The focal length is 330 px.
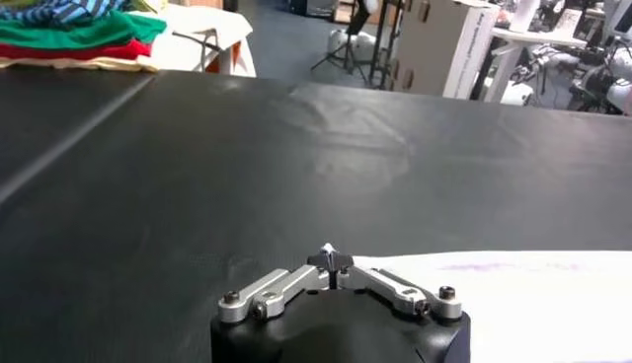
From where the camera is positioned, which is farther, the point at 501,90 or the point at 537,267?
the point at 501,90

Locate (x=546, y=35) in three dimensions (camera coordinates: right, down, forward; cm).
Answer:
(88.3, -56.5, 123.2)

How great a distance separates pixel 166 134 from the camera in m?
0.35

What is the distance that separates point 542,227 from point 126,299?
1.098ft

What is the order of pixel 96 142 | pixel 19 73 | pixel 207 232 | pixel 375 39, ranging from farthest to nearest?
pixel 375 39
pixel 19 73
pixel 96 142
pixel 207 232

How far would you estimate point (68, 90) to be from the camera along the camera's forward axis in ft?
1.37

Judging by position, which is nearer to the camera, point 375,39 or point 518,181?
point 518,181

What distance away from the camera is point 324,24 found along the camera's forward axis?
205.83 inches

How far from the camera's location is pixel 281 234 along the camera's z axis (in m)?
0.25

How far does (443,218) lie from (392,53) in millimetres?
2014

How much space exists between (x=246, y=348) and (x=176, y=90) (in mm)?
404

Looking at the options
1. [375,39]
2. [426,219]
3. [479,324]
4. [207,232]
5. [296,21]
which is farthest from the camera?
[296,21]

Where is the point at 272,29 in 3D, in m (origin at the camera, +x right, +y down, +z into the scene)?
(-0.622, -2.143, 4.523)

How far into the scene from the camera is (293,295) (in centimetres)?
17.9

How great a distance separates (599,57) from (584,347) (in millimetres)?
1707

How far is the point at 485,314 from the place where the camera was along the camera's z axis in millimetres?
207

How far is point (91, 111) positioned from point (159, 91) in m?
0.09

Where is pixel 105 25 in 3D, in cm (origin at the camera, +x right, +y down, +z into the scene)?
(-31.1, -23.1, 47.3)

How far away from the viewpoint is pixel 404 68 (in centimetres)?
166.8

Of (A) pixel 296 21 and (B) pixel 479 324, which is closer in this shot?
(B) pixel 479 324

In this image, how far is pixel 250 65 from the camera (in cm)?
108.3

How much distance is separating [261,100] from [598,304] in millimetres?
407

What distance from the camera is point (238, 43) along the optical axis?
1024 mm
